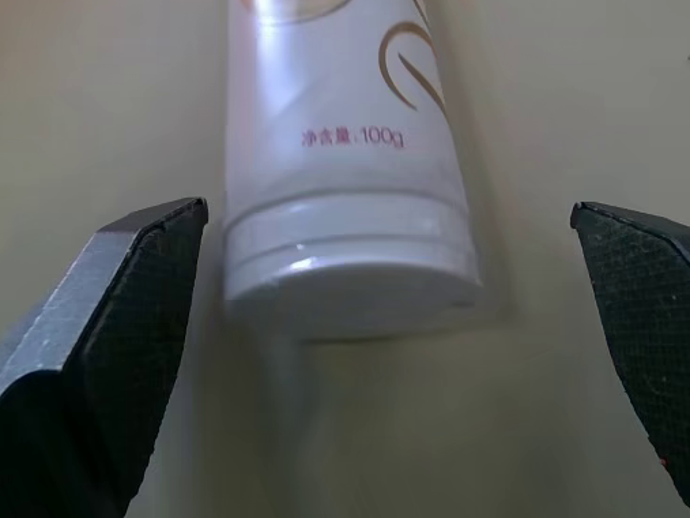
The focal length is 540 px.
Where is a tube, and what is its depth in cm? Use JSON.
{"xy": [342, 108], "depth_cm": 9.4}
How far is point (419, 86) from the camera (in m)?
0.102
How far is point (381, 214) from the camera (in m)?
0.083
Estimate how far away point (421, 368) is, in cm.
9.7
